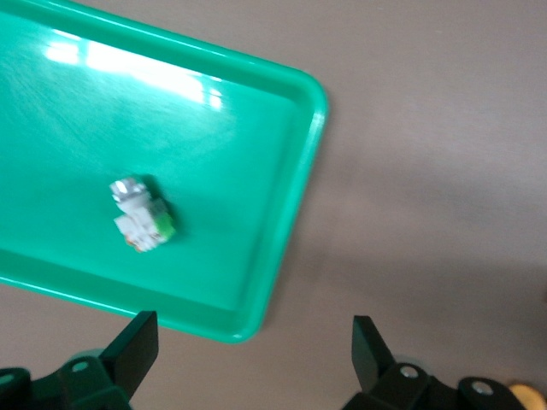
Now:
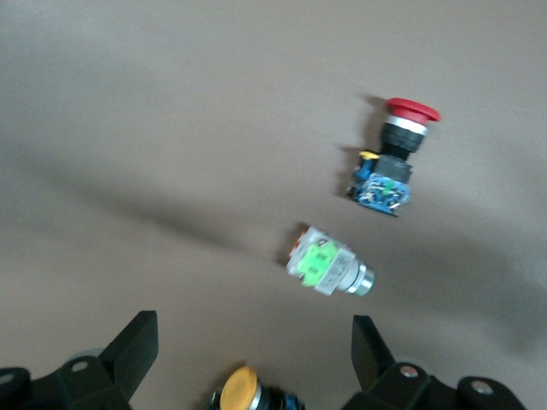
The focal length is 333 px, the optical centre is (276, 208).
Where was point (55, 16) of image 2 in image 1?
[389, 163]
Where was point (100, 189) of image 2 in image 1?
[414, 267]
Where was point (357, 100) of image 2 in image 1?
out of view
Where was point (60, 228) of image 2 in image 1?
[386, 297]
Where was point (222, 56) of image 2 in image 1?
[502, 163]
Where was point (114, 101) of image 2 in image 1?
[425, 208]
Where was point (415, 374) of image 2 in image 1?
on the gripper
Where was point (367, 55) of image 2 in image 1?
out of view
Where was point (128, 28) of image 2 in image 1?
[436, 159]
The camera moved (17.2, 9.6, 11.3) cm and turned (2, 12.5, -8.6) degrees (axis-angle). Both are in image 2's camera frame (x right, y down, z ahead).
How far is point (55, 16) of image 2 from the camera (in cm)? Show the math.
Same point in image 1: (389, 163)
Lens distortion: small
With the camera's turn undone = (389, 163) rotated by (-2, -12.5, 8.6) degrees = (317, 188)
Shift in x = 317 − 55 = 262 px
Pixels from centre = 317 − 276 = 41 px
Depth = (focal length × move right − pixels from centre × move ahead) ÷ shift = (333 × 17.2 − 41 × 11.3) ÷ 262 = (5727.6 − 463.3) ÷ 262 = 5264.3 ÷ 262 = 20.1 cm
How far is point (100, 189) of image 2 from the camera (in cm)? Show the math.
Same point in image 1: (414, 267)
Lens distortion: small
With the camera's turn undone = (414, 267) rotated by (-2, -12.5, 8.6) degrees = (325, 289)
Shift in x = 325 − 100 = 225 px
Pixels from centre = 325 − 276 = 49 px
Depth = (focal length × move right − pixels from centre × move ahead) ÷ shift = (333 × 17.2 − 49 × 11.3) ÷ 225 = (5727.6 − 553.7) ÷ 225 = 5173.9 ÷ 225 = 23.0 cm
